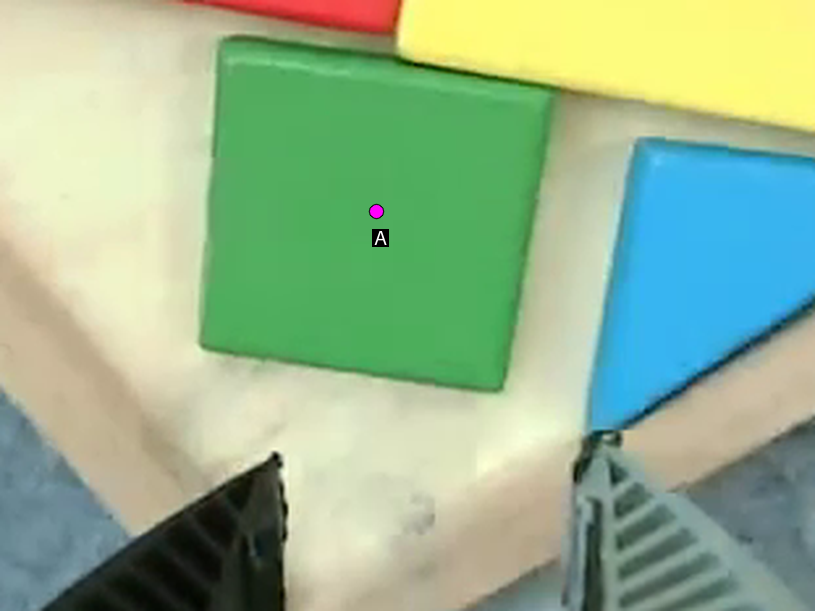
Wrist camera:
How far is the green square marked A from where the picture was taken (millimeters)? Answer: 129 millimeters
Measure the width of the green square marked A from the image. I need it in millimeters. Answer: 35 millimeters
